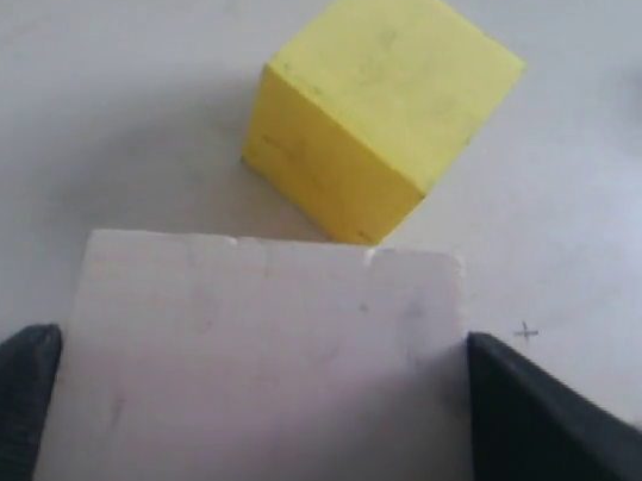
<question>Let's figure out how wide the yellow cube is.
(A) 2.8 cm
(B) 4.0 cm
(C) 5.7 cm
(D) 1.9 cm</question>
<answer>C</answer>
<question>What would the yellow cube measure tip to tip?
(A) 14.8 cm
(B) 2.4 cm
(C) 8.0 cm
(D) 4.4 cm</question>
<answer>C</answer>
